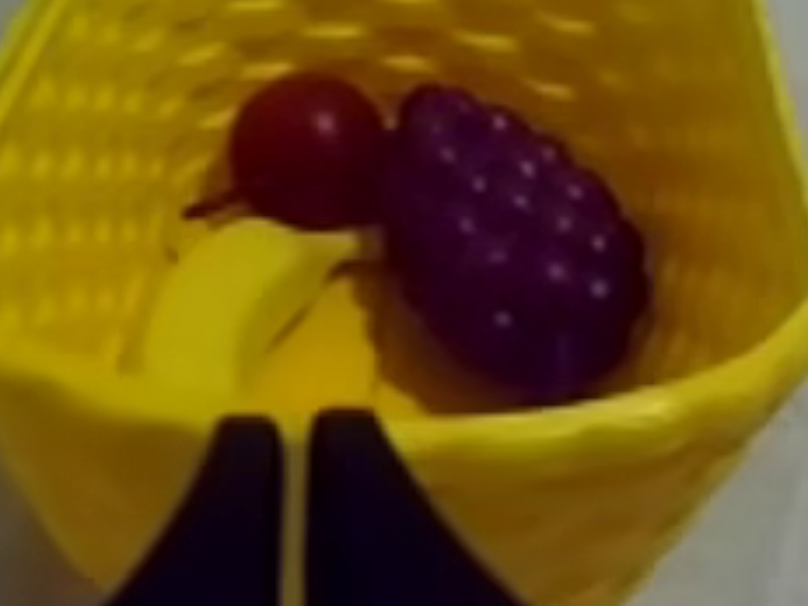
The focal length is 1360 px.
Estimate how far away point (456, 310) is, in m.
0.35
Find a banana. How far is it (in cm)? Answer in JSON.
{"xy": [243, 313], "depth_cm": 36.5}
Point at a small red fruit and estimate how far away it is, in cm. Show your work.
Pixel: (309, 148)
Opposite edges: (288, 221), (324, 75)
Apparent span = sqrt((324 - 288)^2 + (221 - 75)^2) = 150 px
Real span: about 4.4 cm
Distance = focal length * real span / apparent span = 1360 * 4.4 / 150 = 39.9 cm
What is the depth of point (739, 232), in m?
0.30
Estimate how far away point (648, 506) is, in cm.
24.4
